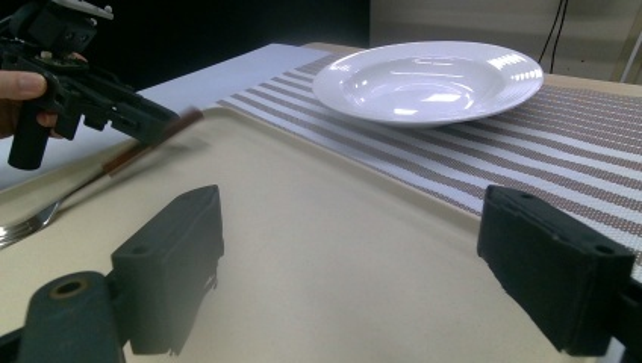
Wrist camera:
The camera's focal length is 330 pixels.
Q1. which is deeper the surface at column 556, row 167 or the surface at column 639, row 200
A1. Looks like the surface at column 556, row 167.

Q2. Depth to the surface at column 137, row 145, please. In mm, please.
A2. About 313 mm from the camera.

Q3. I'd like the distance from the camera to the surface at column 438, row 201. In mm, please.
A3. About 203 mm.

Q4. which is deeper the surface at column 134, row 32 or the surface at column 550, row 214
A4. It's the surface at column 134, row 32.

